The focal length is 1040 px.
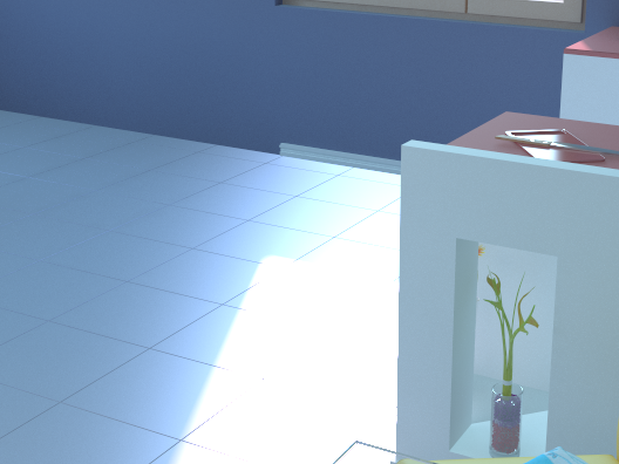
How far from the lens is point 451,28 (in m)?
4.34

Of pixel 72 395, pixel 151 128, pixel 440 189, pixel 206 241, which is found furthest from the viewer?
pixel 151 128

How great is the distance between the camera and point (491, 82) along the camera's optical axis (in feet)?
14.2

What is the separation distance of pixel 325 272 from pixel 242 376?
779 millimetres

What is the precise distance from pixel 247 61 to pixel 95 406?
2.52 metres

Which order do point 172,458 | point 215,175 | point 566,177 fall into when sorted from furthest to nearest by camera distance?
point 215,175, point 172,458, point 566,177

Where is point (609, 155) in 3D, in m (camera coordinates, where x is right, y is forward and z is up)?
(0.65, 2.22, 0.17)

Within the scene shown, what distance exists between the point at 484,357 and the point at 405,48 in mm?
2206

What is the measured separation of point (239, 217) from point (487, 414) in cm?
192

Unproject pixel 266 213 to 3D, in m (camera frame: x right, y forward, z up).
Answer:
(-0.17, 4.19, 0.07)

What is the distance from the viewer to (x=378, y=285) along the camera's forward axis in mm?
3484

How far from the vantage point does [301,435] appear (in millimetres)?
2607

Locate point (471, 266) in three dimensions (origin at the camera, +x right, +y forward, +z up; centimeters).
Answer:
(35, 222, -7)

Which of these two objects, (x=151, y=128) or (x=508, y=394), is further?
(x=151, y=128)

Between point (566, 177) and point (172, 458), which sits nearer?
point (566, 177)

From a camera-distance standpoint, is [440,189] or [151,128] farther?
[151,128]

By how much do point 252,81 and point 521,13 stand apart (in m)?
1.39

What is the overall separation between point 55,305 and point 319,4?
203cm

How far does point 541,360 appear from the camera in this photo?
2.50 meters

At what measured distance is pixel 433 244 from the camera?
2.15m

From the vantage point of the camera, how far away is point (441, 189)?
210 centimetres

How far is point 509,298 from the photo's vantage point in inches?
98.2

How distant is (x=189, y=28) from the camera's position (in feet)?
16.6
